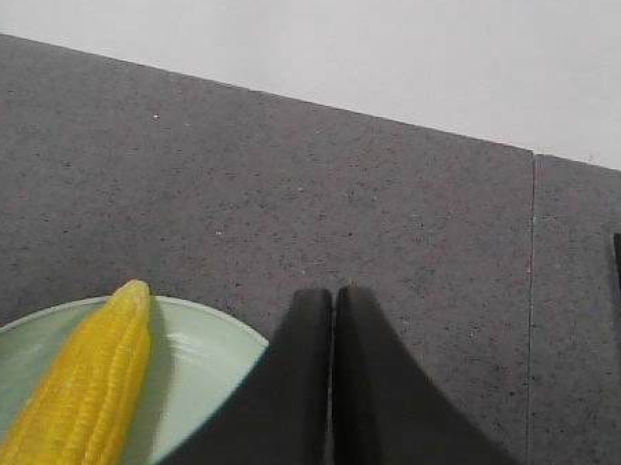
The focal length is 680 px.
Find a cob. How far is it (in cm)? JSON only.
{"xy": [55, 458], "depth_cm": 27.6}
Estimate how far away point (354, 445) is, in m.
0.077
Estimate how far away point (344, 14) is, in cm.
59.5
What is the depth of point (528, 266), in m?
0.468
